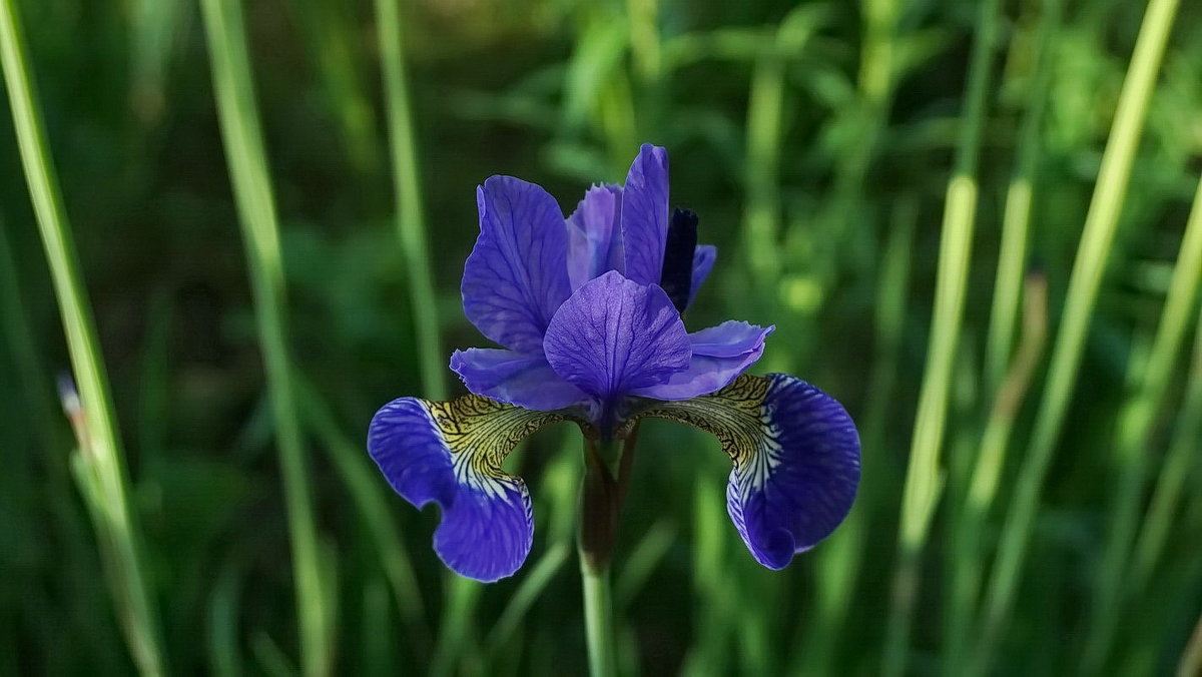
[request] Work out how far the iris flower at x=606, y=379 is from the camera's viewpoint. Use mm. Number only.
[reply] 225
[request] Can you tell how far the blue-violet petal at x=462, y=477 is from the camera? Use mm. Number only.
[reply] 217
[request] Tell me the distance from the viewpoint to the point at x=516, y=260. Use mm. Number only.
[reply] 230
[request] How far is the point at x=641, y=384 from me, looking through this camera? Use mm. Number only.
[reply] 224
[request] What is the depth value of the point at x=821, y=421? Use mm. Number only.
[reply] 223
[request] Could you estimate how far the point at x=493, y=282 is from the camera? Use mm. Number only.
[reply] 228
